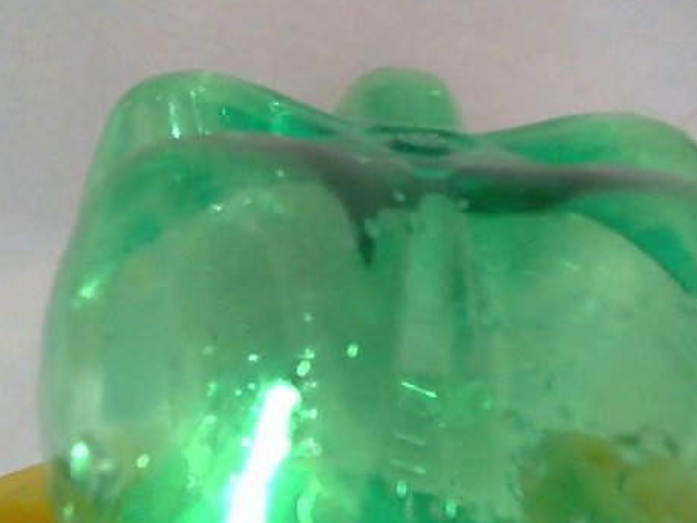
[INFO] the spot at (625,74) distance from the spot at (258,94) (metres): 0.08
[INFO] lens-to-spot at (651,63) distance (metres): 0.12
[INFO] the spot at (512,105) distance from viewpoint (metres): 0.13
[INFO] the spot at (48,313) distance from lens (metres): 0.14
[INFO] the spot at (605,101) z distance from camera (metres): 0.13
